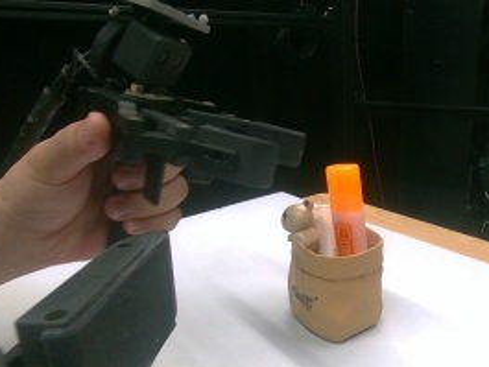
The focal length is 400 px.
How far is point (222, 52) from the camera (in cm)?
125.8
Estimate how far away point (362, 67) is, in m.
1.498
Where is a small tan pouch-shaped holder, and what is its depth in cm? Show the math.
Pixel: (334, 288)
Edge pixels: (288, 285), (381, 285)
Apparent size = 381 - 288 = 93 px
Physical size ≈ 7.6 cm
Depth = focal length × physical size / apparent size = 400 × 7.6 / 93 = 32.7 cm
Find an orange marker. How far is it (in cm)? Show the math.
Pixel: (344, 179)
Edge pixels: (342, 165), (352, 253)
Apparent size = √((352 - 342)² + (253 - 165)²) = 89 px
Physical size ≈ 6.8 cm
Depth = focal length × physical size / apparent size = 400 × 6.8 / 89 = 30.6 cm
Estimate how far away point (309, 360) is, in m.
0.307
